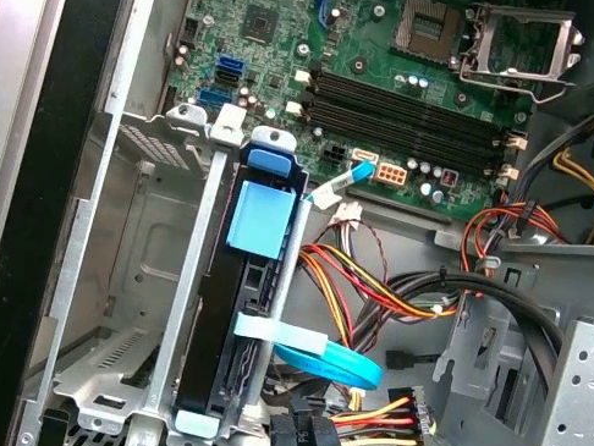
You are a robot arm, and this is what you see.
pixel [399, 210] depth (from camera) = 0.350 meters
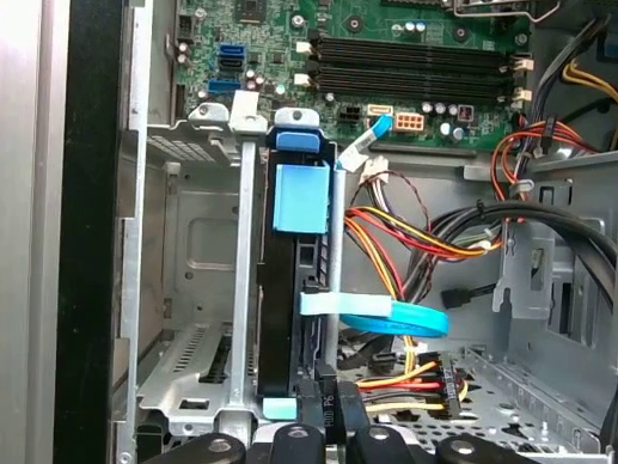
pixel [423, 55] depth (from camera) = 0.325 meters
